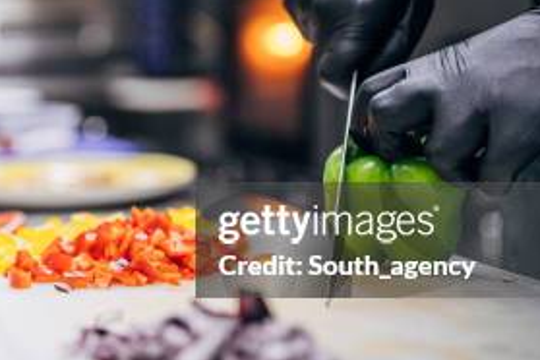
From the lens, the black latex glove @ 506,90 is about 95.9 centimetres away.
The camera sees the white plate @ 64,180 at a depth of 147.9 centimetres.
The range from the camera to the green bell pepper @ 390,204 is 98.9 centimetres.
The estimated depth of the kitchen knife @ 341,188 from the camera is 97.5 centimetres.
